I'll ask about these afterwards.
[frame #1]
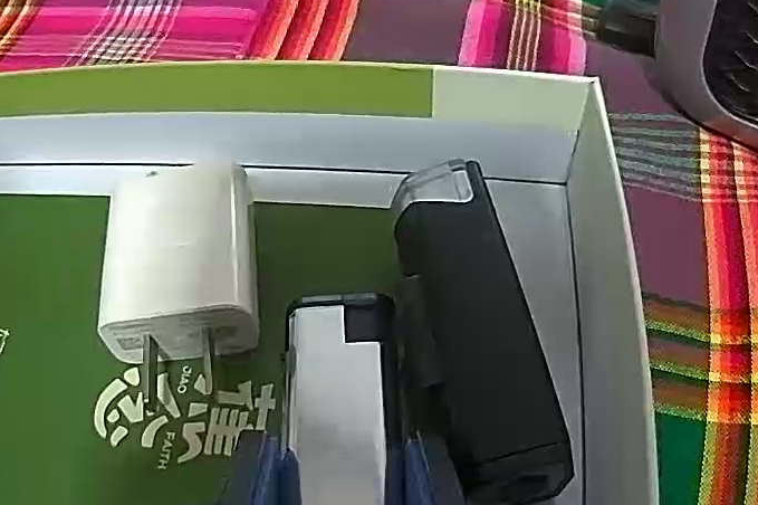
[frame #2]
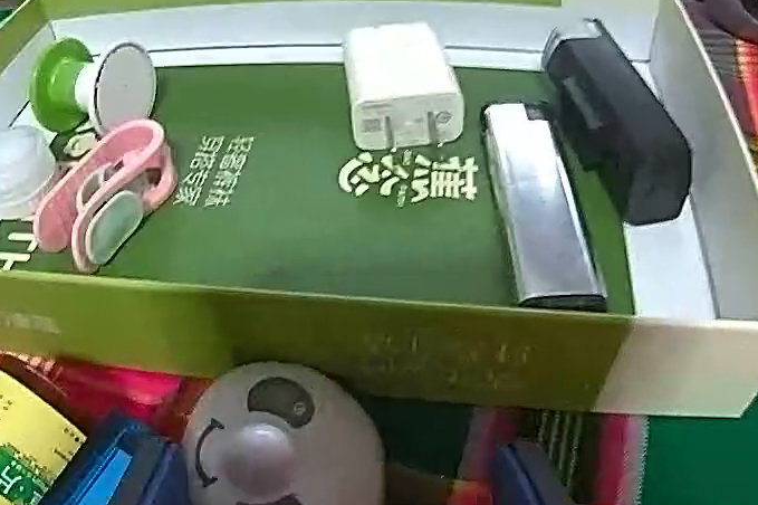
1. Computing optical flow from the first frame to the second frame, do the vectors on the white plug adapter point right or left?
Right
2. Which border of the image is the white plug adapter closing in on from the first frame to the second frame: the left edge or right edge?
Right edge
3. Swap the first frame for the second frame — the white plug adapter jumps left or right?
Right
